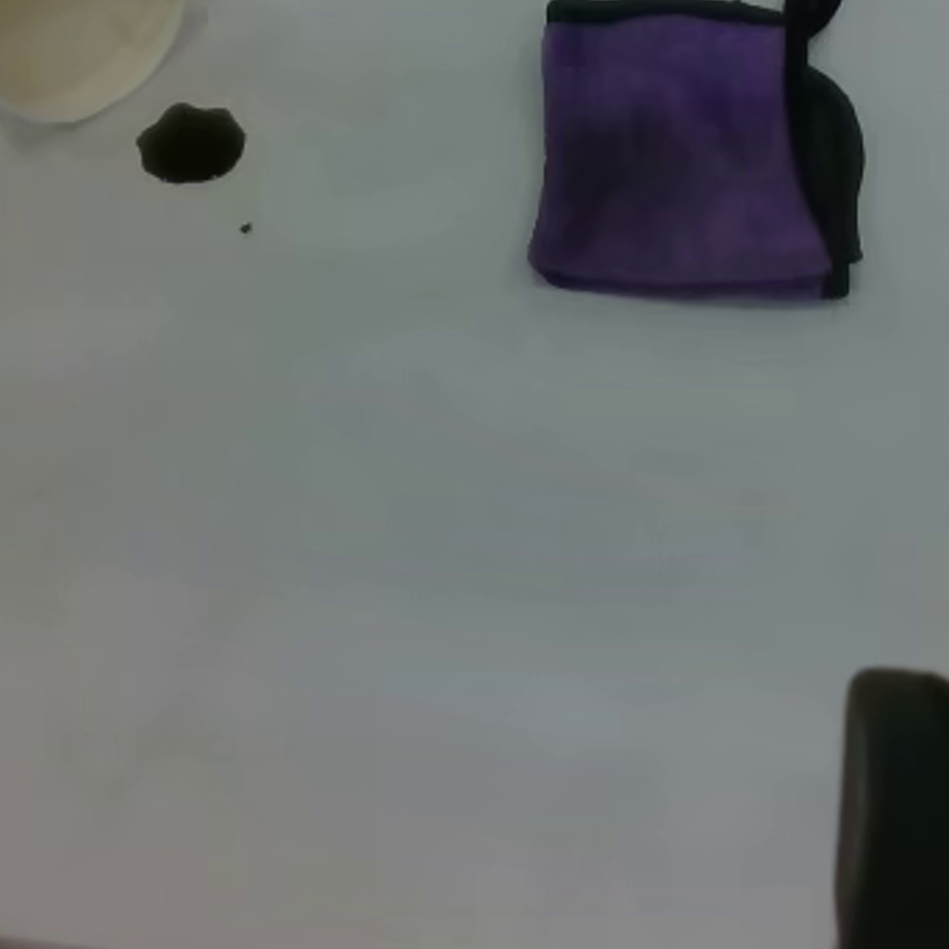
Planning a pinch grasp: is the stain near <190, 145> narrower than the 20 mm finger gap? No.
